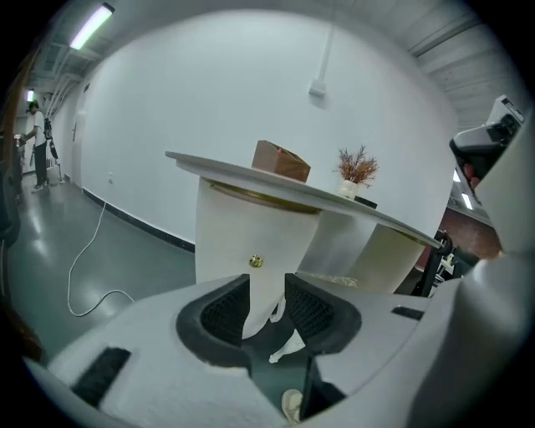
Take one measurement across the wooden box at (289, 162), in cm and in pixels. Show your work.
Physical span ~ 23.7 cm
Edge pixels: (255, 152), (309, 168)
Span in the image = sqrt((309 - 255)**2 + (168 - 152)**2) = 56 px
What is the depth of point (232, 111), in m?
0.638
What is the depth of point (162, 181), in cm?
80.2
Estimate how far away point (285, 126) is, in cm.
65.6
